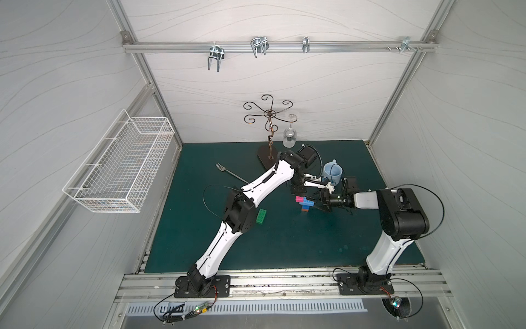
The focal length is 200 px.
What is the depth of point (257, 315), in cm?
70.1
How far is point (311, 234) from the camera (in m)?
0.898
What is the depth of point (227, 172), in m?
1.111
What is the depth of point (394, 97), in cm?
101.0
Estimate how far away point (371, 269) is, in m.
0.648
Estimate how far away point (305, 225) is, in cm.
94.8
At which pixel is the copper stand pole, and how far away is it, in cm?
(269, 115), 91.6 cm
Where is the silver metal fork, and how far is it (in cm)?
(220, 167), 113.3 cm
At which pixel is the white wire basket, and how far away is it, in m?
(119, 172), 0.699 m
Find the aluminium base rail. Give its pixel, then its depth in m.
(410, 281), 0.681 m
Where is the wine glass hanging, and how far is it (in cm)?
(290, 136), 99.6 cm
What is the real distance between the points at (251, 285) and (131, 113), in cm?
81.3
